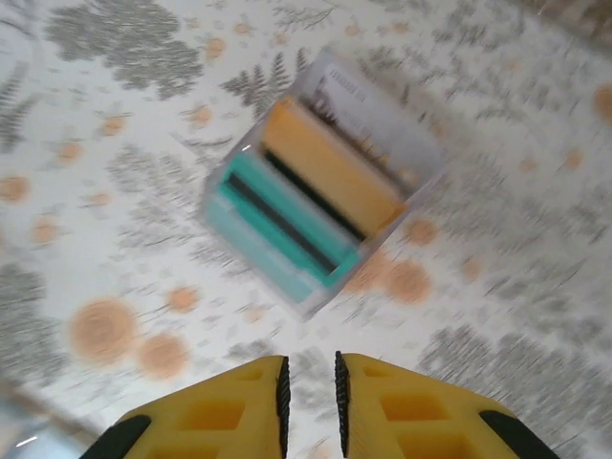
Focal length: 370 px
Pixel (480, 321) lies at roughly 267 mm from the camera.
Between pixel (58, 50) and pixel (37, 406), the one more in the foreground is pixel (37, 406).
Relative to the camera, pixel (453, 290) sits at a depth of 270 mm.
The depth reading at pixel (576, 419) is 261 mm.
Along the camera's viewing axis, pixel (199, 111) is 276 mm out.
